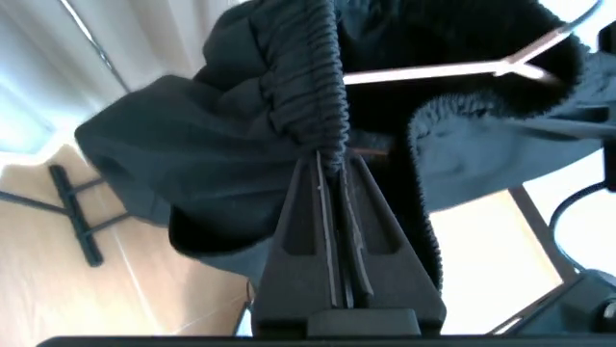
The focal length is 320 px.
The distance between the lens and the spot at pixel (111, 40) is 30.5 inches.
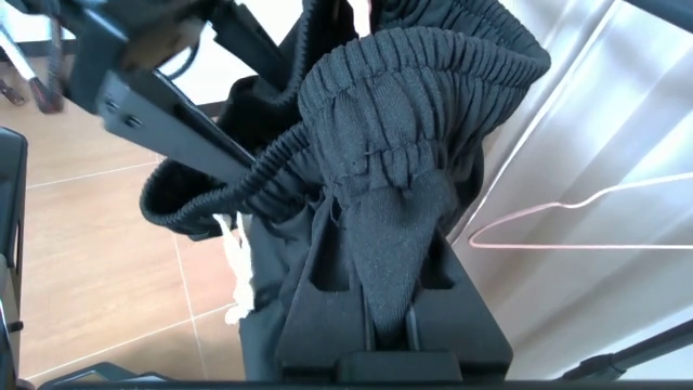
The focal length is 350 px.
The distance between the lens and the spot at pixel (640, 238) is 23.2 inches.
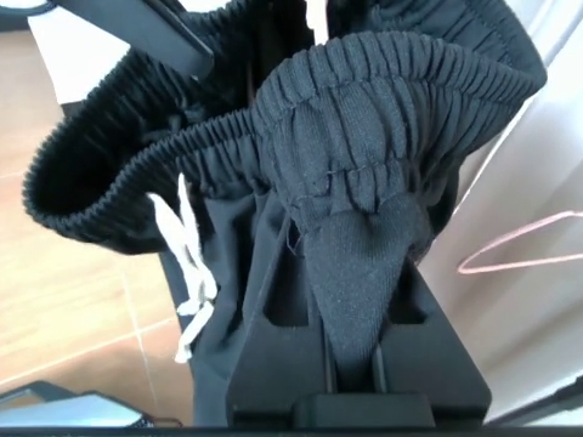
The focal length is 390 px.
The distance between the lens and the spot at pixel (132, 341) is 46.8 inches.
